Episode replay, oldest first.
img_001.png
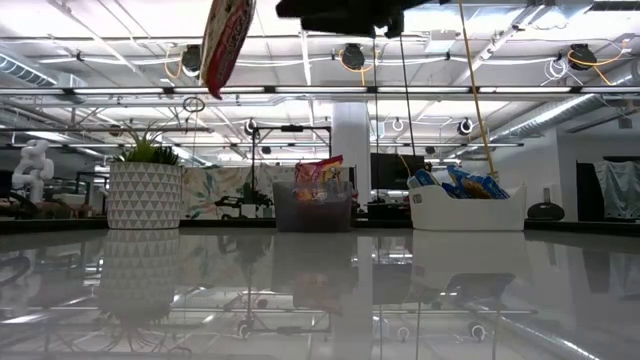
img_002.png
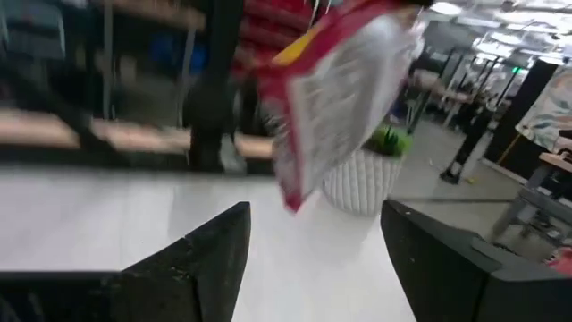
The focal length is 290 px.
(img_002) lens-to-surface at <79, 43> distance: 2.0 m
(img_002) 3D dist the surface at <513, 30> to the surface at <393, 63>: 5.8 m
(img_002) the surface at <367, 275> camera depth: 0.4 m
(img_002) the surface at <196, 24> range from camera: 2.3 m
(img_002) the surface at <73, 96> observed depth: 2.2 m
